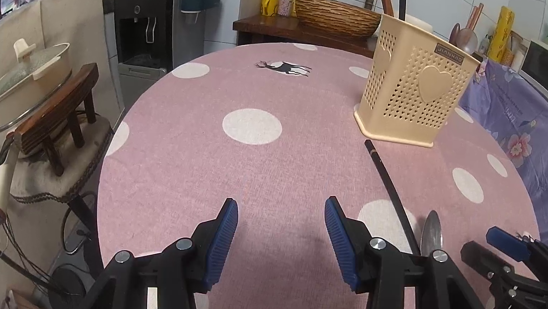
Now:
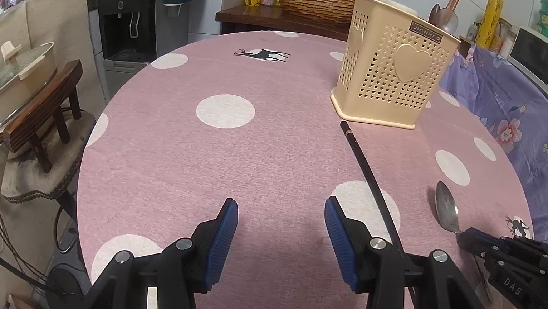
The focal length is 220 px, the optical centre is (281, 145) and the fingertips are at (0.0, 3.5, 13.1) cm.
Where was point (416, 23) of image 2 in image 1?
[441, 45]
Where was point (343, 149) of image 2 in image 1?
[368, 168]
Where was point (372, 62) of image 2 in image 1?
[398, 82]
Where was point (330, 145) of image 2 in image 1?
[356, 164]
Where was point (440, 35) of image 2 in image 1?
[462, 57]
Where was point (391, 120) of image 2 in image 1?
[412, 138]
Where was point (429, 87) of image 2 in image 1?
[449, 107]
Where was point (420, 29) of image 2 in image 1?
[444, 51]
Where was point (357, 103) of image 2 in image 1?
[381, 122]
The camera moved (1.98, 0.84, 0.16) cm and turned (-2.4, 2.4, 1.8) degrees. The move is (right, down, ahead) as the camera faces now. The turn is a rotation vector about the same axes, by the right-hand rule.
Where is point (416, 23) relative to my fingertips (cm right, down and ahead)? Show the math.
In image 1: (441, 45)
Lens distortion: too large to triangulate
Estimated depth ≈ 17.9 cm
Right of the camera ≈ 14.8 cm
Down from the camera ≈ -13.4 cm
Offset = (right, down, depth) - fingertips = (14.8, -13.4, 17.9) - (0.0, 3.5, 13.1) = (14.8, -16.9, 4.8) cm
Between the fingers? no
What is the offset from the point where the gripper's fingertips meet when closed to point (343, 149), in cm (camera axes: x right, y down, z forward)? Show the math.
In image 1: (368, 168)
Lens distortion: too large to triangulate
Estimated depth ≈ 23.2 cm
Right of the camera ≈ 6.7 cm
Down from the camera ≈ 0.3 cm
Offset = (right, down, depth) - fingertips = (6.7, 0.3, 23.2) - (0.0, 3.5, 13.1) = (6.7, -3.2, 10.1) cm
Between the fingers? no
